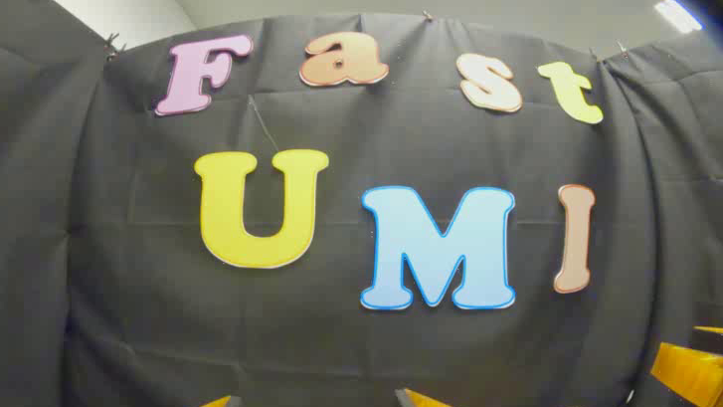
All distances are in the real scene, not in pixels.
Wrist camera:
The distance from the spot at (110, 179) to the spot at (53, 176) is 23.6cm.
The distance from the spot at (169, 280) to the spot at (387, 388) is 64.7cm.
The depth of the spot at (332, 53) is 91.6cm.
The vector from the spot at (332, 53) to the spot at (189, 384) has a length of 119.5cm.
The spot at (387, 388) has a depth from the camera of 65.4cm.
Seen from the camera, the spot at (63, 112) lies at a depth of 69.5cm.
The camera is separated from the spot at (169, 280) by 68.1cm.
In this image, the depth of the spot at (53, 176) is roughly 63.9cm.
